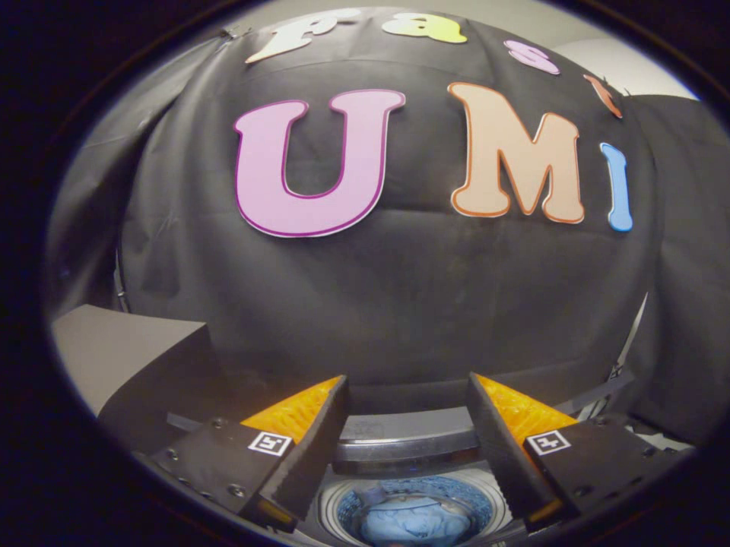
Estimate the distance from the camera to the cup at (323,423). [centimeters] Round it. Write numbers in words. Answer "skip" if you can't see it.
skip
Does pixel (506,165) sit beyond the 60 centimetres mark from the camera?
no
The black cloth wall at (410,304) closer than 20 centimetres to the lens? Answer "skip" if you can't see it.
no
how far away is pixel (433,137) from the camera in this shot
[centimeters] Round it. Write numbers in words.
thirty-four centimetres
